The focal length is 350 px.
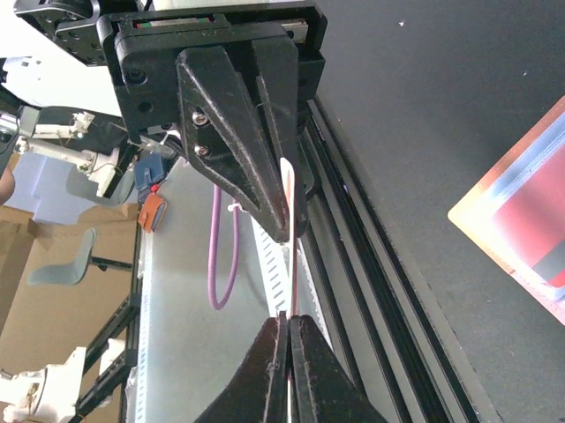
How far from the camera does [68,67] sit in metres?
0.34

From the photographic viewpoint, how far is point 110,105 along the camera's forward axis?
0.37 meters

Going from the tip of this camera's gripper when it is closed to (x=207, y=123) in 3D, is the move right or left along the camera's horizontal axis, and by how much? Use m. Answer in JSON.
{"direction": "left", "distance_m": 0.035}

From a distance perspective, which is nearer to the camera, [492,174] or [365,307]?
[492,174]

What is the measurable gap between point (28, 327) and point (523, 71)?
3.03 m

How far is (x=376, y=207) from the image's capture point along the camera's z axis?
1.018ft

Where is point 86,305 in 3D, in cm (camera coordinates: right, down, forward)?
(-145.4, 70.3, 259.3)

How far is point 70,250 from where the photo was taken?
3.23m

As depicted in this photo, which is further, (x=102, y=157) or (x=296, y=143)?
(x=102, y=157)

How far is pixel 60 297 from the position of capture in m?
2.56

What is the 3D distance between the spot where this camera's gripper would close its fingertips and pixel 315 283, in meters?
0.25

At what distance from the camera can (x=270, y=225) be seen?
0.14 meters

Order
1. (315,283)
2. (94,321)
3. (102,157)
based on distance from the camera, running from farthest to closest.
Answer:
(94,321), (102,157), (315,283)

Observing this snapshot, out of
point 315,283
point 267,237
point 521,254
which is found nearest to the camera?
point 521,254

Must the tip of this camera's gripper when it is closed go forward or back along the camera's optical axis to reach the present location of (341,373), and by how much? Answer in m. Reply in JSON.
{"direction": "back", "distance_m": 0.033}

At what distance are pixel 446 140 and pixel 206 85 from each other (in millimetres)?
216

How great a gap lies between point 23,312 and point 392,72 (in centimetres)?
297.7

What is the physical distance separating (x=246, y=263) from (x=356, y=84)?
25.3cm

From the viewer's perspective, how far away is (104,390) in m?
0.69

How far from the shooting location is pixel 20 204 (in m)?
3.51

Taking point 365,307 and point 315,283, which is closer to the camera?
point 365,307

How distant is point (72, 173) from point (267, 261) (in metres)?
1.61

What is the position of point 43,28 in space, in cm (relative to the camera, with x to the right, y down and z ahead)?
(-15.8, -12.4, 23.0)

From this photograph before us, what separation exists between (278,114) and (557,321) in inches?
7.45

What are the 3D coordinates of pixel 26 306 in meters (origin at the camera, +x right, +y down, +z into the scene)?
(-1.824, 0.676, 2.463)

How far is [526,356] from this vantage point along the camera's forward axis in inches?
7.62

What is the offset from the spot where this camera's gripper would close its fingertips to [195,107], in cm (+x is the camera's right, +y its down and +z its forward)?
(-3.7, -7.7, 4.6)
